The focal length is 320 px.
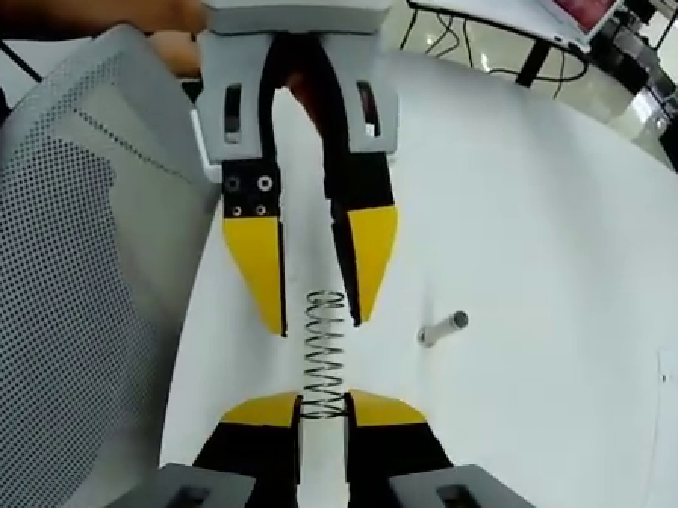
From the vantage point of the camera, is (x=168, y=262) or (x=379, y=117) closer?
(x=379, y=117)

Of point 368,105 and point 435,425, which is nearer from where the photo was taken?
point 368,105

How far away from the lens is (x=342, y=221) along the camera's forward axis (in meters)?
0.126

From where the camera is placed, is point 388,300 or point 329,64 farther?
point 388,300

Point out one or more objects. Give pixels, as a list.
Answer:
- spring (327,346)

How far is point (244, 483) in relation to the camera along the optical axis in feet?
0.172

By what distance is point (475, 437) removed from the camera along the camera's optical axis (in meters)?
0.206

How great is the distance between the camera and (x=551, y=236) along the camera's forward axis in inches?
11.85

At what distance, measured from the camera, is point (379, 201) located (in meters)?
0.125

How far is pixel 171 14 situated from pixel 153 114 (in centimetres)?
8.3

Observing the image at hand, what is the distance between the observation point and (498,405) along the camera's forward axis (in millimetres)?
218

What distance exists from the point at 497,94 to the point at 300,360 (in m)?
0.466

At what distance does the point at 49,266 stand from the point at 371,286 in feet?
0.652

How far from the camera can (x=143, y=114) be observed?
0.197 meters

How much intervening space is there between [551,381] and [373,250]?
24.3 centimetres

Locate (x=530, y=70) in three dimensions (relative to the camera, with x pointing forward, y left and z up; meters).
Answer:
(0.498, -0.406, 0.377)

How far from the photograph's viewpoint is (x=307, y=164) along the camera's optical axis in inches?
11.85

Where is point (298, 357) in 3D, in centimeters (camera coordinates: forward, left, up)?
(22.3, 2.8, -7.5)
